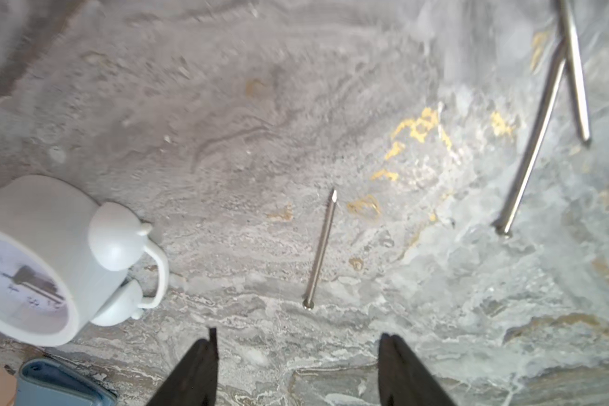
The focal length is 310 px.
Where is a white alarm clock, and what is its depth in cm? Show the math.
Position in the image: (36, 255)
Endpoints: (7, 184), (86, 323)
Size in the image = √((86 − 7)² + (323 − 184)²) = 160 px
True size ≈ 8.3 cm
Depth = focal length × true size / size in the image = 310 × 8.3 / 160 = 16.1 cm
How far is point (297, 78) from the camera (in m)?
0.130
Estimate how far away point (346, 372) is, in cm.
20.9
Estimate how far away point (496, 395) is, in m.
0.193
